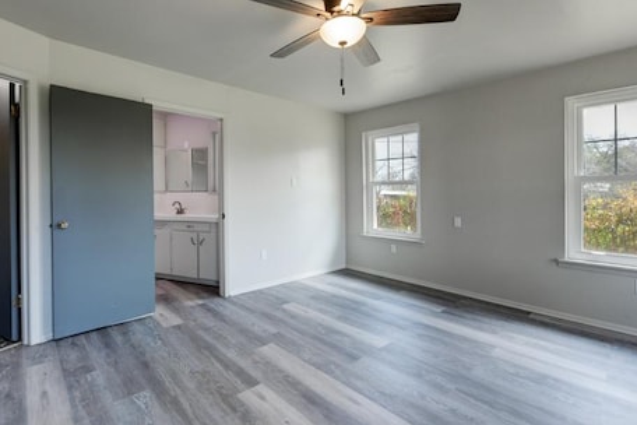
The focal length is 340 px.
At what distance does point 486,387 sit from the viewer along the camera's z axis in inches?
86.3

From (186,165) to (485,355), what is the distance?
431 centimetres

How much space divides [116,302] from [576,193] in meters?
4.36

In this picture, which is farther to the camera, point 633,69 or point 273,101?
point 273,101

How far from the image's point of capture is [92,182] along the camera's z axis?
9.02ft

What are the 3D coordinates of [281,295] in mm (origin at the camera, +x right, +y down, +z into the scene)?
(-446, 950, 3904)

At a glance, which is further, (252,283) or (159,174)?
(159,174)

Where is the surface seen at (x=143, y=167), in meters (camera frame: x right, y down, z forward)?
(-1.66, -0.43, 3.06)

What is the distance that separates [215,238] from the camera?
13.5 ft

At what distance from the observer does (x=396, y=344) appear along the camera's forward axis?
9.04 feet

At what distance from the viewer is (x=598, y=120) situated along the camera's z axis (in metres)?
3.16

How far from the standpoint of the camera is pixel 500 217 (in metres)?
3.72

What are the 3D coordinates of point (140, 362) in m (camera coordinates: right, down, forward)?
(-1.28, 1.06, 2.38)

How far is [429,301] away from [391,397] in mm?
1905

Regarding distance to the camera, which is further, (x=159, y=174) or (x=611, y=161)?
(x=159, y=174)

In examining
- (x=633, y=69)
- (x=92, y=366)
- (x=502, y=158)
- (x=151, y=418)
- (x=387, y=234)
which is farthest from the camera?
(x=387, y=234)

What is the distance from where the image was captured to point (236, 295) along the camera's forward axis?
12.7 feet

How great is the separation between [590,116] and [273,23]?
118 inches

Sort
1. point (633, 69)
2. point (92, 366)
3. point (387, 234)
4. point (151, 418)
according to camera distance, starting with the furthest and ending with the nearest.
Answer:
point (387, 234) > point (633, 69) > point (92, 366) > point (151, 418)

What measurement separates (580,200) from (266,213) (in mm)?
3243

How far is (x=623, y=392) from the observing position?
7.15 ft

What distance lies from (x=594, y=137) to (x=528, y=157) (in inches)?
20.5

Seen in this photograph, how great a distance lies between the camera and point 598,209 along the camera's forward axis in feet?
10.5
